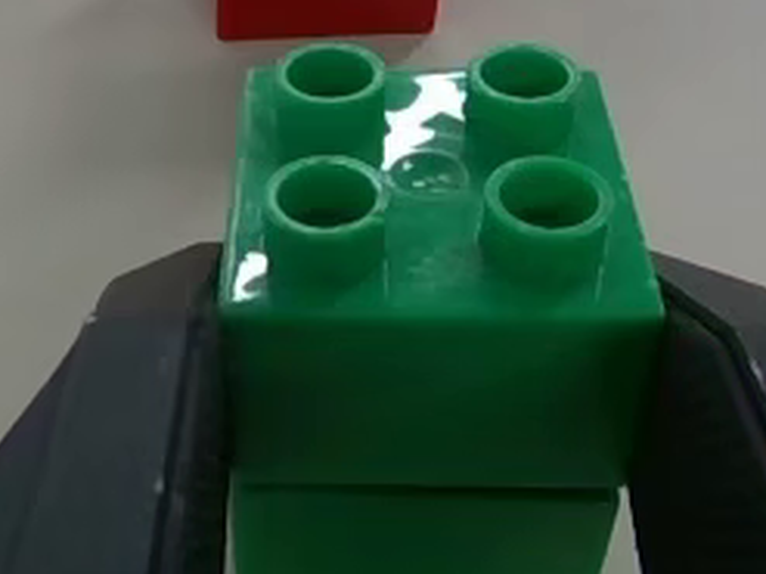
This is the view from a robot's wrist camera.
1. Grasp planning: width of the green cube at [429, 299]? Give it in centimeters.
3.1
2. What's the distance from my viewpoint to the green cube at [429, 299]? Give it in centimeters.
8.6
